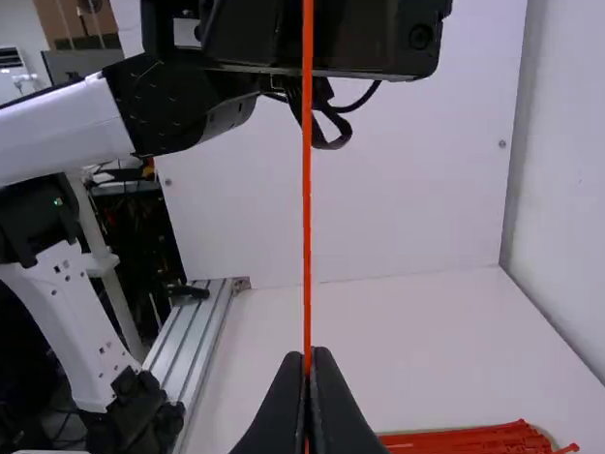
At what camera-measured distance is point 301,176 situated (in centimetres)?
83.8

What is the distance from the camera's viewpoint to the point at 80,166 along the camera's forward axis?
0.27 metres

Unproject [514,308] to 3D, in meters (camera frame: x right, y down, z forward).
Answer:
(0.442, 0.170, 0.780)

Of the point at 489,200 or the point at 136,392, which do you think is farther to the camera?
the point at 489,200

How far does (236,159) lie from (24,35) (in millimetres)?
4936

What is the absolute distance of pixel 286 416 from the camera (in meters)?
0.06

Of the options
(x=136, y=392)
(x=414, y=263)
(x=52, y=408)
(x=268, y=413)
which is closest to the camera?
(x=268, y=413)

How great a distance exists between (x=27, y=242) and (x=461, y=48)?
76.7 cm

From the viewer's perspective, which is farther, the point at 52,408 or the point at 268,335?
the point at 52,408

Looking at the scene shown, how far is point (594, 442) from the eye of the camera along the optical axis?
513 millimetres

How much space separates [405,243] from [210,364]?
1.672 feet

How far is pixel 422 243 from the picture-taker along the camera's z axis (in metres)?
0.90

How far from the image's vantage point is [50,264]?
1.204 ft

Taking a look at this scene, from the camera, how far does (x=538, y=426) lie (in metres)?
0.54

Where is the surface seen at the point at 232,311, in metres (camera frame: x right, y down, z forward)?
(-0.162, 0.197, 0.885)

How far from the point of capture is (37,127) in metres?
0.27

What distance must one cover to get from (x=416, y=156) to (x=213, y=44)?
30.24 inches

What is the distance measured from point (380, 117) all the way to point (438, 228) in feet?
0.97

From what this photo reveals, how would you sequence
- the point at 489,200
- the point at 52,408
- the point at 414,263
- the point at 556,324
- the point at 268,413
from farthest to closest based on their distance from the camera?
the point at 52,408
the point at 414,263
the point at 489,200
the point at 556,324
the point at 268,413

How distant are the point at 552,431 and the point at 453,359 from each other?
0.574ft

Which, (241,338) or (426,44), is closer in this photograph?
(426,44)

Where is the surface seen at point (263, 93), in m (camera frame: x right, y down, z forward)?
(-0.024, -0.084, 0.240)

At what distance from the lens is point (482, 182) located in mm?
841
